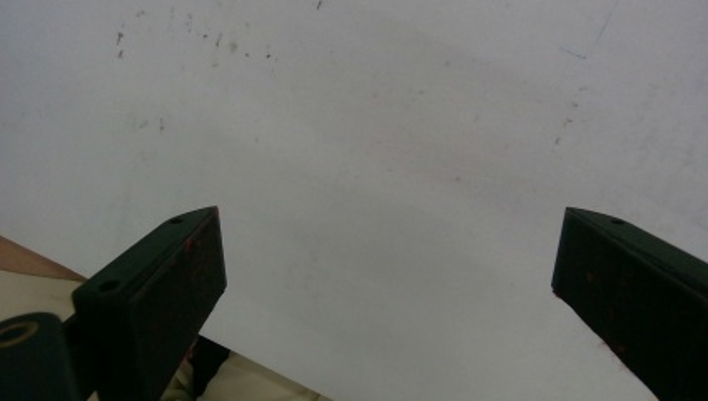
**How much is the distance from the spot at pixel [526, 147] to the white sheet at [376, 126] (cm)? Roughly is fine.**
9

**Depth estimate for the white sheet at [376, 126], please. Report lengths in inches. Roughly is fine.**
9

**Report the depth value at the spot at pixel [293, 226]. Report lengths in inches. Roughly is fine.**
10

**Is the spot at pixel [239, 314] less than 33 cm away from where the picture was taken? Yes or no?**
yes

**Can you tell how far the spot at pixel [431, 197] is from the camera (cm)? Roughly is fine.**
23

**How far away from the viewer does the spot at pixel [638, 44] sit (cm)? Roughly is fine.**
20

